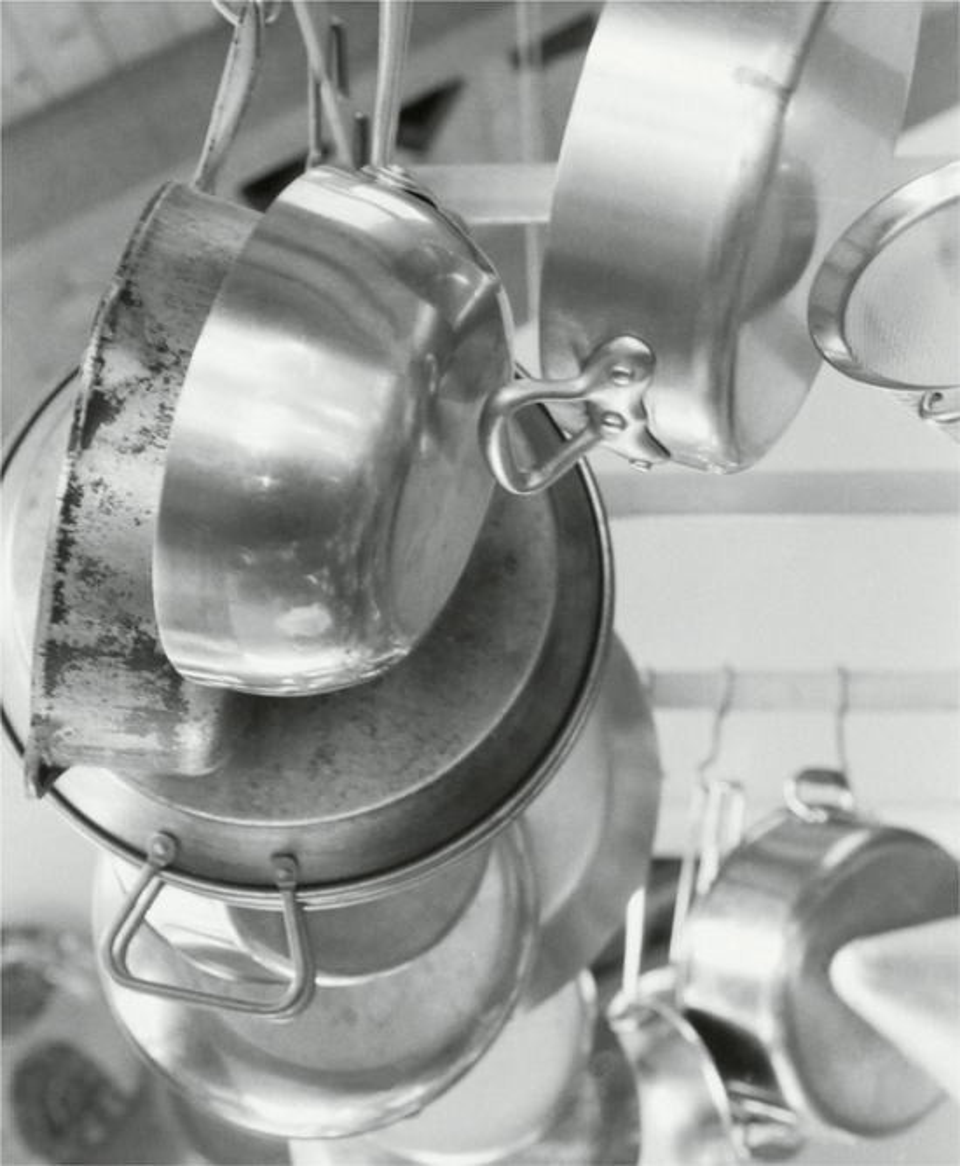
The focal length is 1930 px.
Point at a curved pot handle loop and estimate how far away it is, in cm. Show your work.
Location: (192, 995)
Opposite edges: (119, 915), (313, 969)
Size in pixels = √((313 − 119)² + (969 − 915)²) = 201 px
Physical size ≈ 10.0 cm
Distance from the camera = focal length × physical size / size in pixels = 1930 × 10.0 / 201 = 96.0 cm
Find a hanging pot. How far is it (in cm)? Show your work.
Location: (339, 1006)
Opposite edges: (130, 1030), (528, 971)
Size in pixels = √((528 − 130)² + (1030 − 971)²) = 402 px
Physical size ≈ 25.2 cm
Distance from the camera = focal length × physical size / size in pixels = 1930 × 25.2 / 402 = 121.0 cm
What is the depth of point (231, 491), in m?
0.778
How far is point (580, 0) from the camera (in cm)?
158.4
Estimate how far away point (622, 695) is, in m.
1.481
